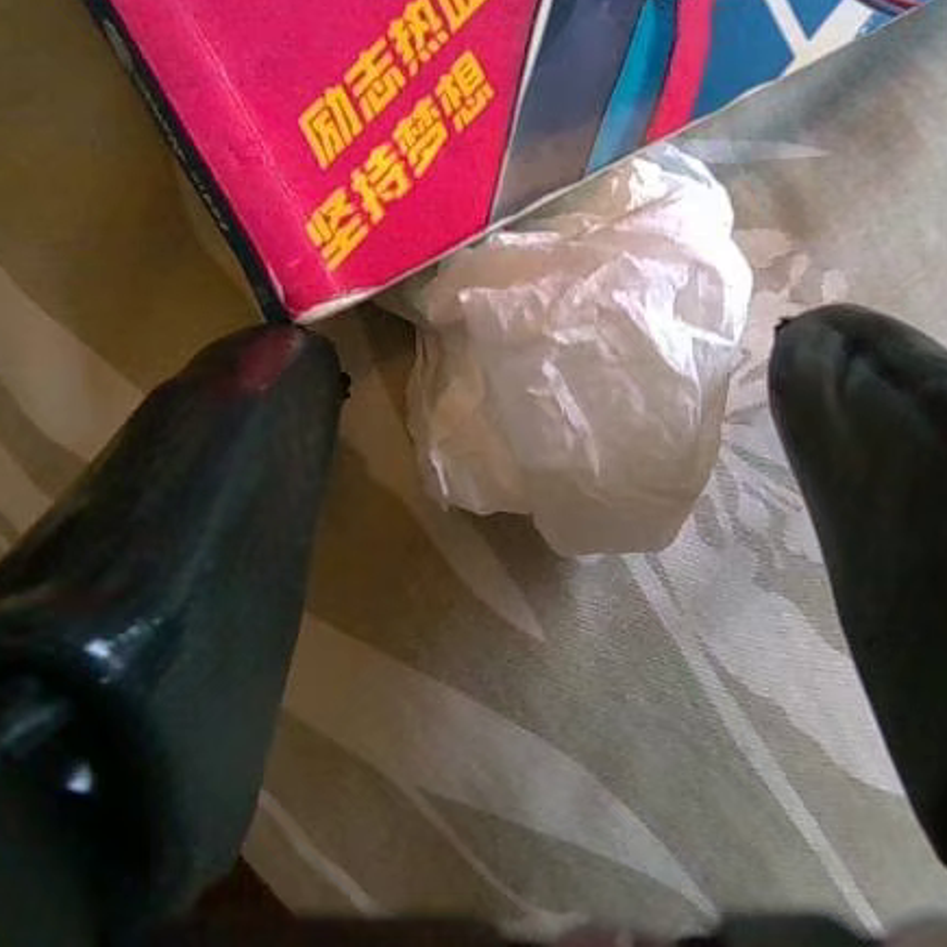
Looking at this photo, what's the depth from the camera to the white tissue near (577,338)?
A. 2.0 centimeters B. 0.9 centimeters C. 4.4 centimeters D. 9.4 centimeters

D

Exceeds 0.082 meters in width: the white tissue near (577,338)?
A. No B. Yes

A

